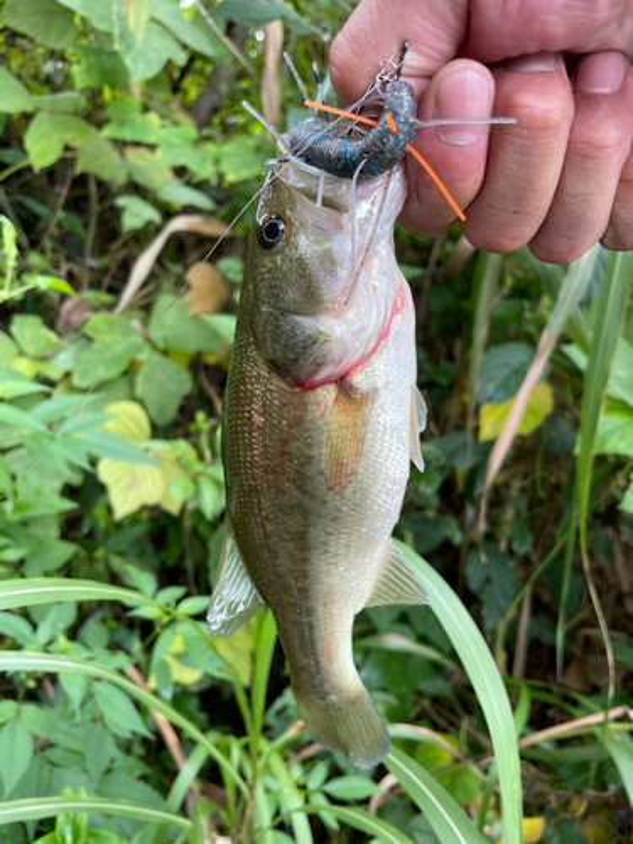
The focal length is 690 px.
How far is the orange rubber strand at column 409, row 149 from where the picture was taken in centimeters?
18.0
length the orange rubber strand at column 409, row 149 please
I need it in centimeters.
4.8
